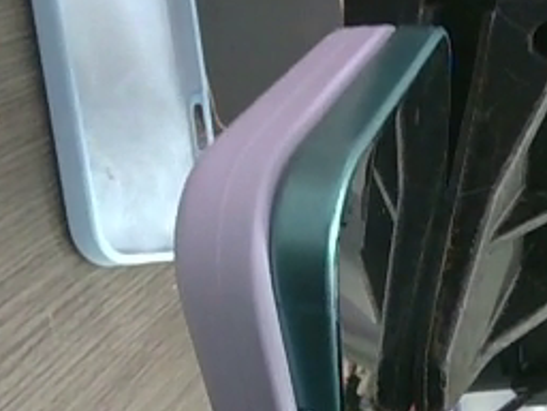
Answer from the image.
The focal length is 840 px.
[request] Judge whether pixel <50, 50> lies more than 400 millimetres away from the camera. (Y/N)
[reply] N.
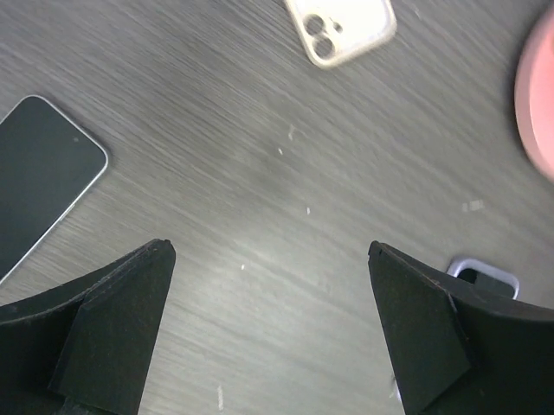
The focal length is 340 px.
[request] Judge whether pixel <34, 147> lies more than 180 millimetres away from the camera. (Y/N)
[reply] Y.
